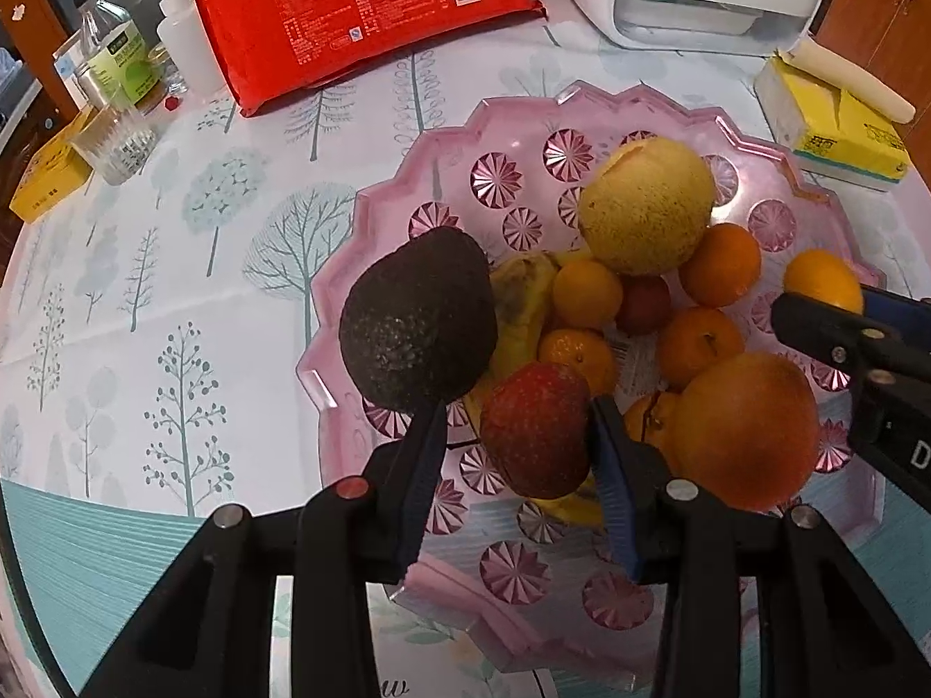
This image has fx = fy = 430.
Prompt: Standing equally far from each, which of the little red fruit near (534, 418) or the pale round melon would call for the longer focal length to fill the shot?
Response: the little red fruit

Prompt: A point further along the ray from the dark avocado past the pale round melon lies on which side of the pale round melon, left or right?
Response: right

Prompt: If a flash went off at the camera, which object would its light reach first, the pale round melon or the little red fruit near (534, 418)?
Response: the little red fruit

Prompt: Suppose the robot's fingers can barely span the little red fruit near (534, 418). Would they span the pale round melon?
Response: no

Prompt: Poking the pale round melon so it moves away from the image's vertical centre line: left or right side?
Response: left

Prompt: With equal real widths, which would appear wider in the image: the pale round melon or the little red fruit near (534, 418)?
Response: the little red fruit

